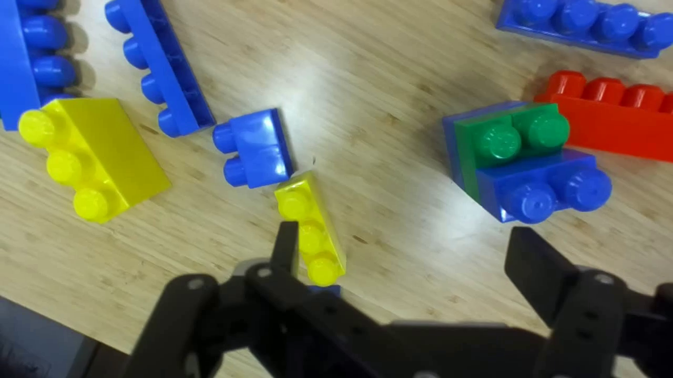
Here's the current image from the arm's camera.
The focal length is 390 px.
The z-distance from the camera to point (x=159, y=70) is 31.4 centimetres.
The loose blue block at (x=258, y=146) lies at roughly 33.5 centimetres from the camera.
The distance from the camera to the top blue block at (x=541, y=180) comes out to 24.4 centimetres.
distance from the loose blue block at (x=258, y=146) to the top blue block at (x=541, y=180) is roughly 22.0 centimetres
